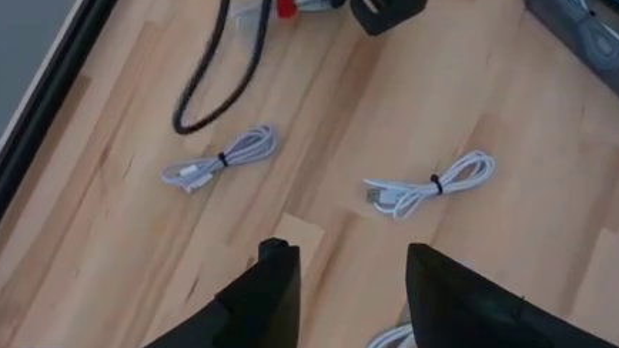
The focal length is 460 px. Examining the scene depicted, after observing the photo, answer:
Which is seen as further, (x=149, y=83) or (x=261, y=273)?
(x=149, y=83)

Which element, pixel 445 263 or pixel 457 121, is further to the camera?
pixel 457 121

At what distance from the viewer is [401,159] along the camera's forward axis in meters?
0.444

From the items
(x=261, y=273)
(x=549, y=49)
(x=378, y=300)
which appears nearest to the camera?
(x=261, y=273)

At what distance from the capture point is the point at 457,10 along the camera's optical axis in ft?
1.537

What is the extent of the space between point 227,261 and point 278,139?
0.128 meters

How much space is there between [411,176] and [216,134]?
0.639 feet

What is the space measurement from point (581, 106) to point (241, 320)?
47.3cm

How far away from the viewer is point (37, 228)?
45.4cm

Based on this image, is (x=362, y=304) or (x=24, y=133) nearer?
(x=362, y=304)

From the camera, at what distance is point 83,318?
1.427ft

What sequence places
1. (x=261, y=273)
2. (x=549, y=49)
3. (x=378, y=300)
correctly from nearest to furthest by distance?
1. (x=261, y=273)
2. (x=378, y=300)
3. (x=549, y=49)

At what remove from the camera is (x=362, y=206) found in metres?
0.438

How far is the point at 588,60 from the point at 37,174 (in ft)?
1.820

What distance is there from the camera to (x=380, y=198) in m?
0.428

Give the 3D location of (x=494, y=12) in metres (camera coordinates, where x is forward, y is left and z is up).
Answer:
(0.466, -0.187, 0.163)

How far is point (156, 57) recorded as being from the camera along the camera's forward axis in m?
0.478

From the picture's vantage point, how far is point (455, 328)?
7.7 centimetres

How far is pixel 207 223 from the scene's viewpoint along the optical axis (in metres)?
0.444

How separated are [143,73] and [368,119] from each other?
23.3 centimetres

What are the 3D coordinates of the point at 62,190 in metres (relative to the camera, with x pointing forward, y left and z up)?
(0.459, 0.245, -0.017)

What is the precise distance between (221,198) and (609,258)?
367 mm

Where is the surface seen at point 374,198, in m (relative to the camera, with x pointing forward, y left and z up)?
(0.436, -0.061, -0.024)
